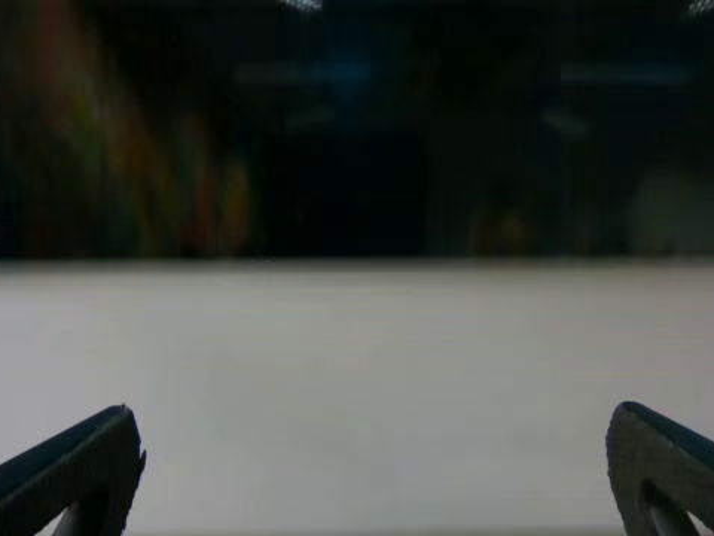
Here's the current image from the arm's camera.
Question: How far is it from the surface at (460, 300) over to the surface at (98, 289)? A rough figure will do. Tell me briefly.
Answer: Best guess: 53 cm.

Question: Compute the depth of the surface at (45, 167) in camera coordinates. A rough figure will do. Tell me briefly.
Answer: 72 cm.

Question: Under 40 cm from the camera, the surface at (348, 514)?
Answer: No

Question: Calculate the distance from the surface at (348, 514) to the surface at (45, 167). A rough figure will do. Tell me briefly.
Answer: approx 68 cm

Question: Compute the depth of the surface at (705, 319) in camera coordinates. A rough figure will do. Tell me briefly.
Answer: About 71 cm.

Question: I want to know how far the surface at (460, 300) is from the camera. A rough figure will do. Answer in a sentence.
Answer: I'd say 72 cm.

